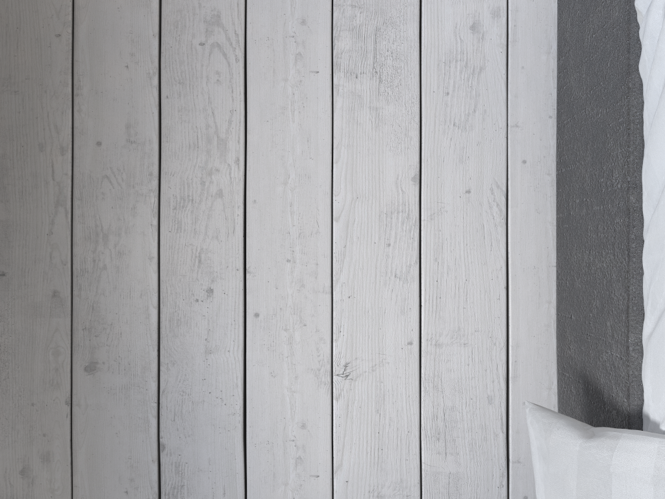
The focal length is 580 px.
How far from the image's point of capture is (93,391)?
1.14 metres

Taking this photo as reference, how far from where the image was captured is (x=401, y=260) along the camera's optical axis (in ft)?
3.75

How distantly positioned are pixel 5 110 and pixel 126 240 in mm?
355

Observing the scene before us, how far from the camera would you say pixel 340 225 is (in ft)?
3.75

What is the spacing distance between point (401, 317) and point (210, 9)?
72 centimetres

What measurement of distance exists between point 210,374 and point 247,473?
0.21 m

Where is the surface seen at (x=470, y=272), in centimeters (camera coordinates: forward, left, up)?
(114, -27, -5)

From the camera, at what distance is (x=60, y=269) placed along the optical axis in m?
1.14

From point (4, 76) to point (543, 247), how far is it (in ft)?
3.69

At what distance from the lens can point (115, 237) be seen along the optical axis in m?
1.14

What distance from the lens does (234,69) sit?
115 centimetres

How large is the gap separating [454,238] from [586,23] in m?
0.44

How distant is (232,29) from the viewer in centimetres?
114

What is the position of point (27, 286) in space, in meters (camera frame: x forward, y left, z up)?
(1.14, 0.61, -0.08)

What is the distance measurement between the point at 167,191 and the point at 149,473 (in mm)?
560

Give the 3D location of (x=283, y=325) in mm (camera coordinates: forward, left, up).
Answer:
(1143, 97, -154)

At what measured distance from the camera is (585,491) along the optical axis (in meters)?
0.77

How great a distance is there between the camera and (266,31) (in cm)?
115
